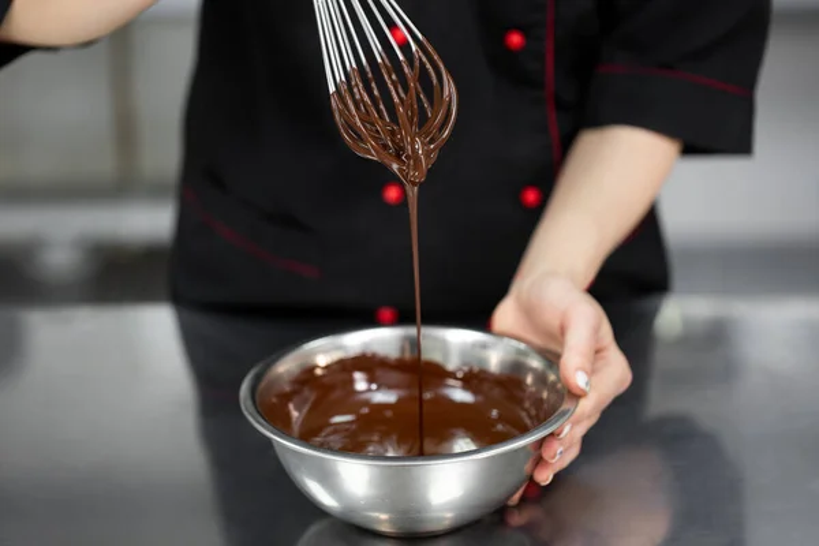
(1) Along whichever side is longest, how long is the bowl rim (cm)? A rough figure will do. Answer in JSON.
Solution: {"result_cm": 21}
